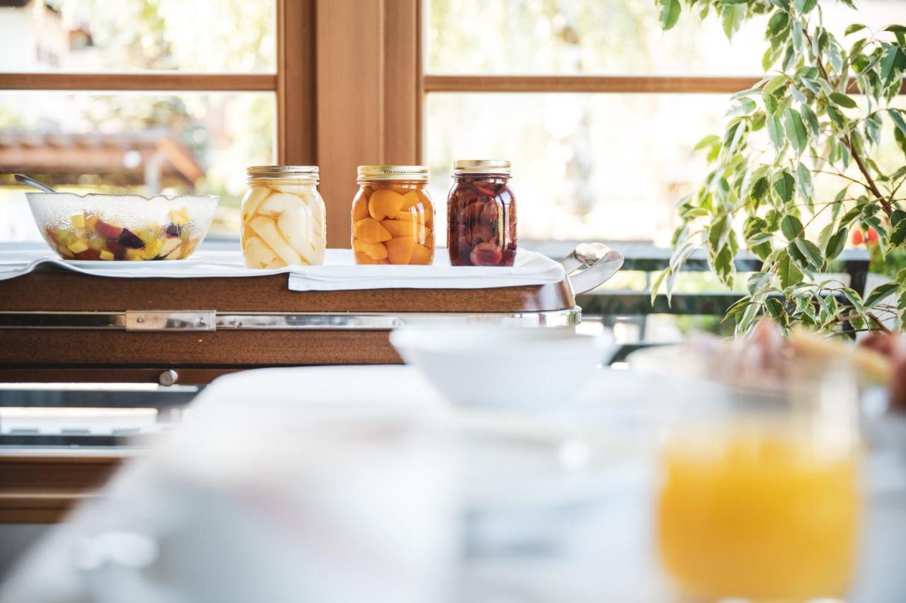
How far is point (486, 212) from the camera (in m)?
1.19
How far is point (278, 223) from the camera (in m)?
1.16
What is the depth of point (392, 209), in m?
1.19
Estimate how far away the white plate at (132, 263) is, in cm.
112.1
